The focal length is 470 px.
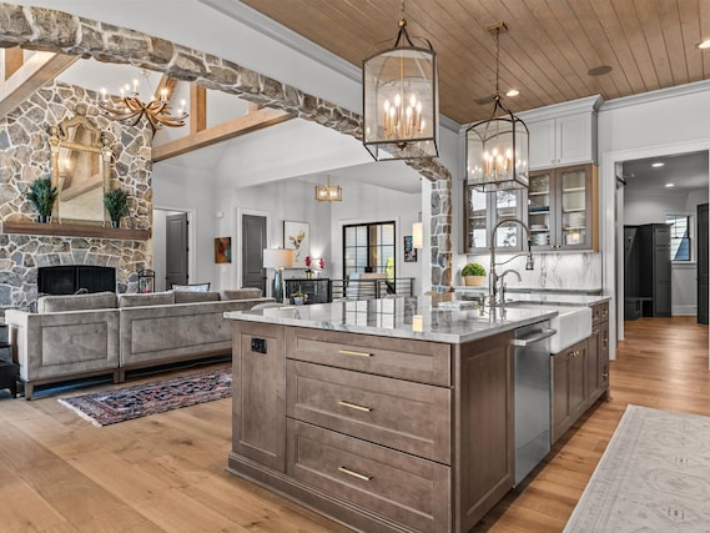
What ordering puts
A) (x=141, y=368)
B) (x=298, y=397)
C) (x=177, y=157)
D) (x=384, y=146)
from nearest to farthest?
(x=298, y=397) < (x=384, y=146) < (x=141, y=368) < (x=177, y=157)

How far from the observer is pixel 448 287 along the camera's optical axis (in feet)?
21.9

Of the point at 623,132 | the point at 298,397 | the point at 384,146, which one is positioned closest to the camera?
the point at 298,397

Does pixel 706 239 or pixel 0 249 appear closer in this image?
pixel 0 249

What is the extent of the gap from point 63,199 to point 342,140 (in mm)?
4542

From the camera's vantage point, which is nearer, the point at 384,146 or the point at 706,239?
the point at 384,146

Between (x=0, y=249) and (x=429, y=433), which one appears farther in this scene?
(x=0, y=249)

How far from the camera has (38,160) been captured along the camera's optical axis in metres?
7.16

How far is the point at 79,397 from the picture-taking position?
4003mm

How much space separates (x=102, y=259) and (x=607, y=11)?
25.2 feet

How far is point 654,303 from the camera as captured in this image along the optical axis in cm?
1049

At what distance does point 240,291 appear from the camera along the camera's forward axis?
5.63 meters

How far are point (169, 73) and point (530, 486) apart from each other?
3434 millimetres

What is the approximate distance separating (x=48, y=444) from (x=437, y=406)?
2.61 meters

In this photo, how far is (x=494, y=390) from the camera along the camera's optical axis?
6.90 feet

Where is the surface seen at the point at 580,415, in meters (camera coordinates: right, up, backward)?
(1.55, -1.02, -3.31)

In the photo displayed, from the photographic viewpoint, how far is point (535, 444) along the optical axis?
2570 millimetres

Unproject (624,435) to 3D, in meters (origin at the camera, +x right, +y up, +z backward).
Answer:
(1.77, -1.11, -3.16)

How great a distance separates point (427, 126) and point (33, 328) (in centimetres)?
368

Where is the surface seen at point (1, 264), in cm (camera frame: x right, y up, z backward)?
(-517, 4, -677)

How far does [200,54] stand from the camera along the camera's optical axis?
335 centimetres

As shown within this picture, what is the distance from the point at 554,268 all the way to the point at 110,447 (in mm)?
5440

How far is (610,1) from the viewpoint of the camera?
3.57m
